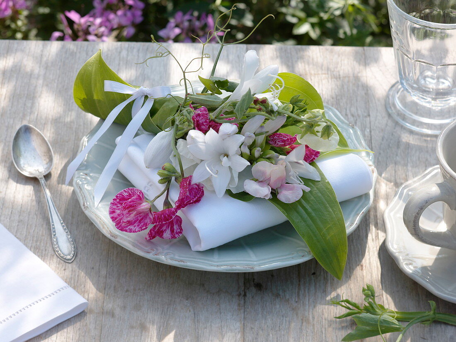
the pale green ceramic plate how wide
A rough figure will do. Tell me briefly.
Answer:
roughly 8 inches
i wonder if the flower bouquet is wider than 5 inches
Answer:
yes
